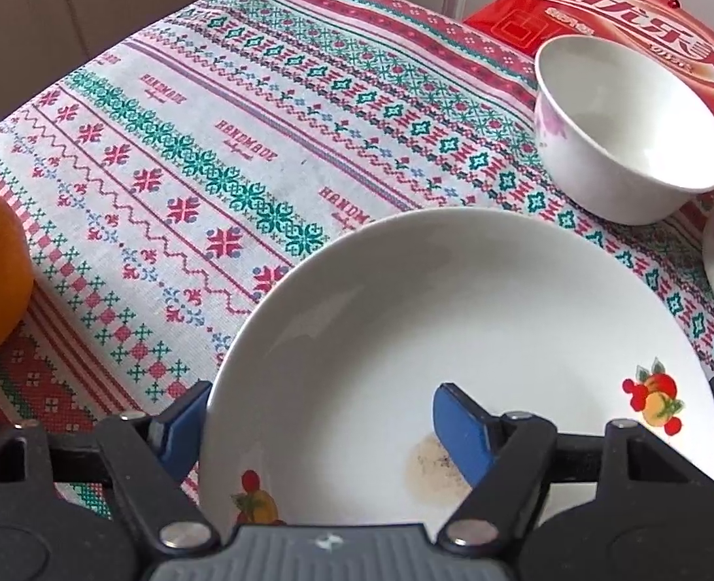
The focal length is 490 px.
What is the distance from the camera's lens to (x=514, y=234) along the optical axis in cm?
17.7

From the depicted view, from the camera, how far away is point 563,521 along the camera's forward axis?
2.42 inches

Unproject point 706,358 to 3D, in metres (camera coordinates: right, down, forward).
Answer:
(0.170, 0.034, 0.191)

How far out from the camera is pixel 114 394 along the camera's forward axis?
0.542ft

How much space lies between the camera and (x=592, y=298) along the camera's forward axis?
176mm

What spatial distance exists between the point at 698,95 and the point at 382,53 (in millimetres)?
286

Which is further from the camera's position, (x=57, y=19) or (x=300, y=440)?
(x=57, y=19)

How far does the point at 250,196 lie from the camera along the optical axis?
213 millimetres

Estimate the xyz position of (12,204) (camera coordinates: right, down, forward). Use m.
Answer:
(-0.174, -0.043, 0.200)

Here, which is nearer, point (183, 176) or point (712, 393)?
point (712, 393)

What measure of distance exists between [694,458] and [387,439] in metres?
0.120

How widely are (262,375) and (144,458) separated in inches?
2.61

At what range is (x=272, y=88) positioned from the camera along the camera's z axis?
0.818 feet

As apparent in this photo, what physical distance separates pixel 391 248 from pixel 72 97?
0.722ft

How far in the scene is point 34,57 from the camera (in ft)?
2.135

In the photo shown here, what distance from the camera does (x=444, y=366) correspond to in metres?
0.177

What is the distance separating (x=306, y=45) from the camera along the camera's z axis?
0.902 ft

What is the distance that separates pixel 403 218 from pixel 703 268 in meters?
0.181

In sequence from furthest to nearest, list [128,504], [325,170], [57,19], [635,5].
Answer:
[57,19] → [635,5] → [325,170] → [128,504]

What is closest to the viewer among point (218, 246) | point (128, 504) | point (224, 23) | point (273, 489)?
point (128, 504)

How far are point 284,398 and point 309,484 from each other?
0.098 feet

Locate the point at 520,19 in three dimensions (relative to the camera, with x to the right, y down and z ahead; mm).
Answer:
(132, -212, 328)

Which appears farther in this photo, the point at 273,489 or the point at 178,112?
the point at 178,112
